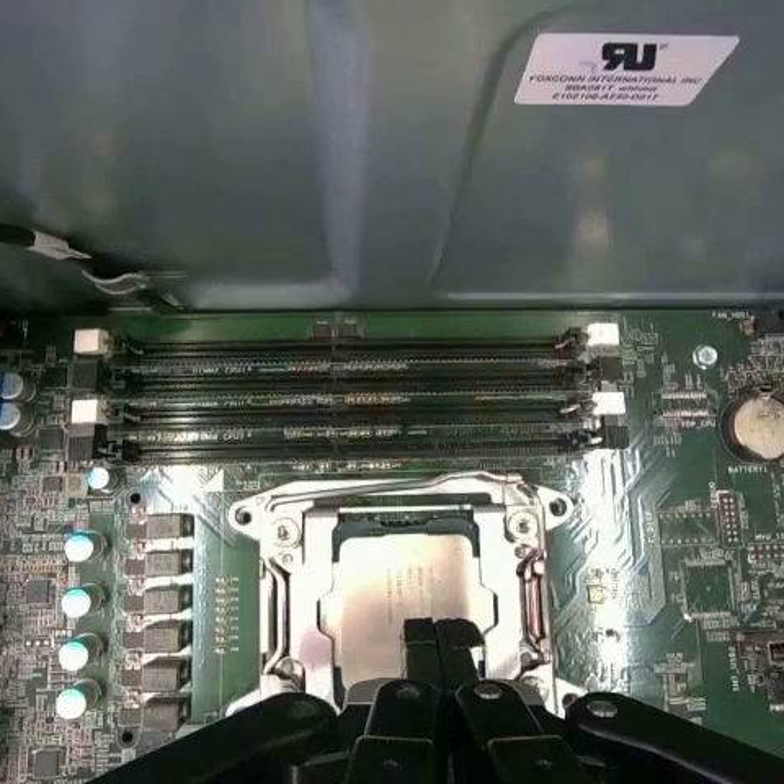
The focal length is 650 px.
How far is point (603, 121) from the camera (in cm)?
11.2
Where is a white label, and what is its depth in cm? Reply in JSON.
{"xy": [600, 69], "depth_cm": 9.9}
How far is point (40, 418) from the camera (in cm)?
19.3
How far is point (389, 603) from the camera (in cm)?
18.2
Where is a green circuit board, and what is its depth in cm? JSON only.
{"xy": [698, 556], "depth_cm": 19.7}
